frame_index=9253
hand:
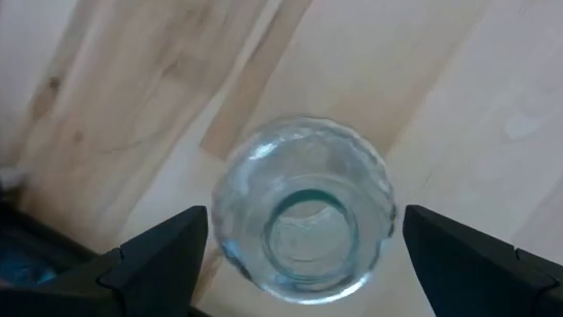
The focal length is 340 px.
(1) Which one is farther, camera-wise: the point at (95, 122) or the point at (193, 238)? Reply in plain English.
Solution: The point at (95, 122) sits farther back.
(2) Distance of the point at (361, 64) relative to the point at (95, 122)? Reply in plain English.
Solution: Close to 0.142 m.
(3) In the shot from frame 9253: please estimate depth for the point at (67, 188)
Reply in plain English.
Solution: About 0.182 m from the camera.
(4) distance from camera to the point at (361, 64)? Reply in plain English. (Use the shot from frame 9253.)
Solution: Roughly 0.170 m.
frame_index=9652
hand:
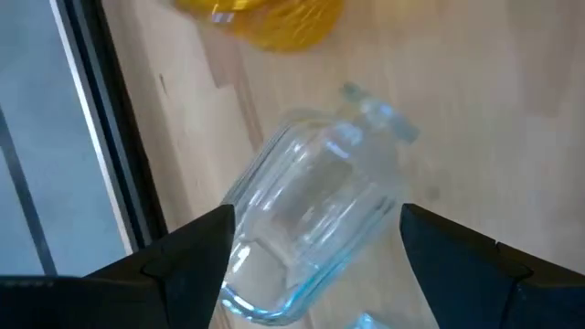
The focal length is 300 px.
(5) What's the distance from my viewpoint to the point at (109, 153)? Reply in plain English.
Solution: About 0.220 m from the camera.
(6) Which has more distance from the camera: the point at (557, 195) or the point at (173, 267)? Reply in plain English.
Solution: It's the point at (557, 195).
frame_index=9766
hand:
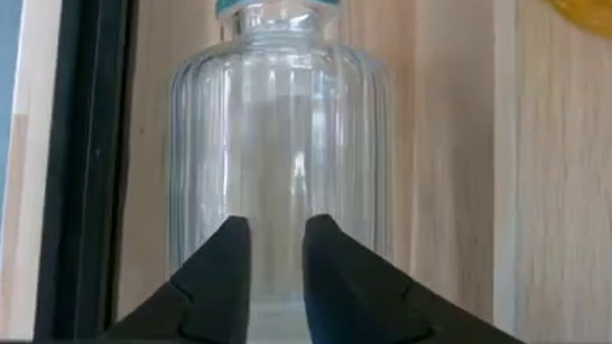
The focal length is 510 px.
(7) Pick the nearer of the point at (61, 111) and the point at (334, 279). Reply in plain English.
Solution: I'd say the point at (334, 279).
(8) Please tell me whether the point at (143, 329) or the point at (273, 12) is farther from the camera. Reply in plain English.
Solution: That would be the point at (273, 12).
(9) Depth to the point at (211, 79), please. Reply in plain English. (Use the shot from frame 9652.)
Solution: Roughly 0.208 m from the viewpoint.
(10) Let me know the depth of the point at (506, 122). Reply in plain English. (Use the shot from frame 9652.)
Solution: Depth: 0.141 m.
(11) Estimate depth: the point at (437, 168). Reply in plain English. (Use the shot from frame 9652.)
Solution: Depth: 0.150 m.
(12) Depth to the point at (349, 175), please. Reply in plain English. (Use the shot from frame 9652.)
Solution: The depth is 0.161 m.
